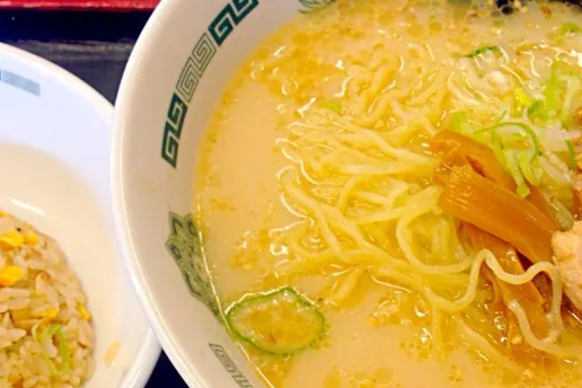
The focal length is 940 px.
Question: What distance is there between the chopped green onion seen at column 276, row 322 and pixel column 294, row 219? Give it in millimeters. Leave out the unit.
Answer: 36

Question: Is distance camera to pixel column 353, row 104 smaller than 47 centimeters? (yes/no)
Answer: Yes

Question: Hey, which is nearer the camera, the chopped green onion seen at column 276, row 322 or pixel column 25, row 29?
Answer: chopped green onion seen at column 276, row 322

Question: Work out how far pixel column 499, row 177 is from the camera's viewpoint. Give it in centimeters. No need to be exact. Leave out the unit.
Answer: 28

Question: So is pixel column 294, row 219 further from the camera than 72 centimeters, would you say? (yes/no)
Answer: No

